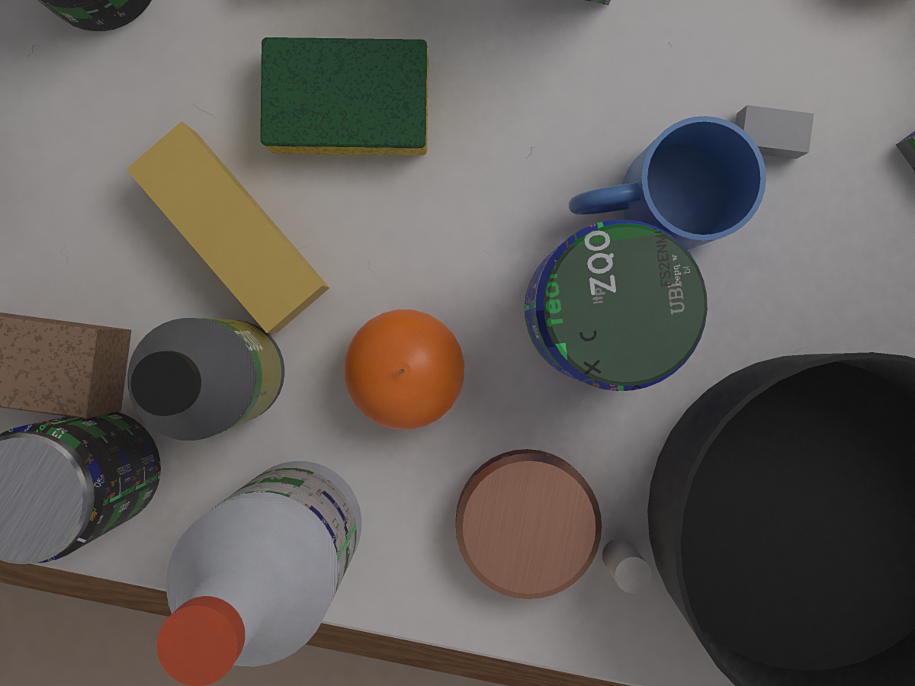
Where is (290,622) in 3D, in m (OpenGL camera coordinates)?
(-0.073, -0.122, -0.557)

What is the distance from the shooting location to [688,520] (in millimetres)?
767

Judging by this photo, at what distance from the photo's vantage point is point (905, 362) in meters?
0.660

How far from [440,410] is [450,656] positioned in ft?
2.413

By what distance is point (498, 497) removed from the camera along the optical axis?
736 millimetres

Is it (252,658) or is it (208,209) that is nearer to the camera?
(252,658)

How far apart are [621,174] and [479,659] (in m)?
0.771

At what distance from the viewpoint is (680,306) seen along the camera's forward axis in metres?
0.632

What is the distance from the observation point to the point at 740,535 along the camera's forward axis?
2.518ft

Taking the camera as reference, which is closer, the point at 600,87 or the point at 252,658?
the point at 252,658

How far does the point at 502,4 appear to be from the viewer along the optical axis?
0.769 meters

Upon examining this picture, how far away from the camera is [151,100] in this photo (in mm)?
770

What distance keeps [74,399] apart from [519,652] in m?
0.302

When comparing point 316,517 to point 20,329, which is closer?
point 316,517

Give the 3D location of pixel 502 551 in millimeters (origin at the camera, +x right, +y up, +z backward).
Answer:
(26, -121, -737)

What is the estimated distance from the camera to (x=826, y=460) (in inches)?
30.20

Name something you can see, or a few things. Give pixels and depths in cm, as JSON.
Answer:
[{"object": "jar", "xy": [72, 483], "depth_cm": 62.3}, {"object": "sponge", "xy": [345, 96], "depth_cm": 73.1}]

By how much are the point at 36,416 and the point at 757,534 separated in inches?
17.37
